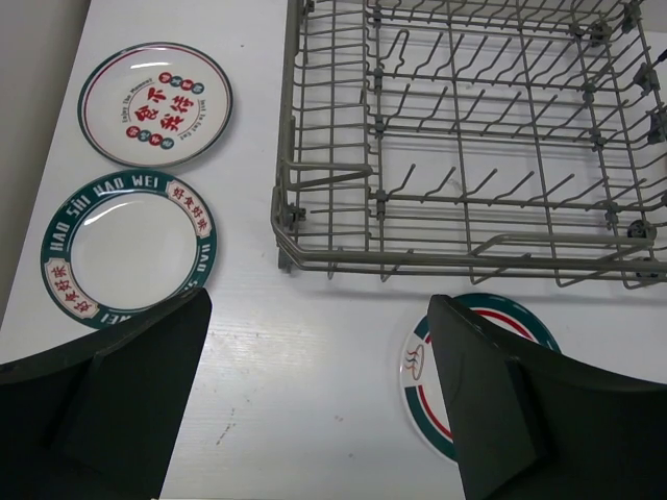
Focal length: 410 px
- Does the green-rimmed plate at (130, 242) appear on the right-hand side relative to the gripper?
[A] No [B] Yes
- [A]
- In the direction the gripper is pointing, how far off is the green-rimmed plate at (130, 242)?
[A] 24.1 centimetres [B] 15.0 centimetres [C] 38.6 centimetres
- [A]
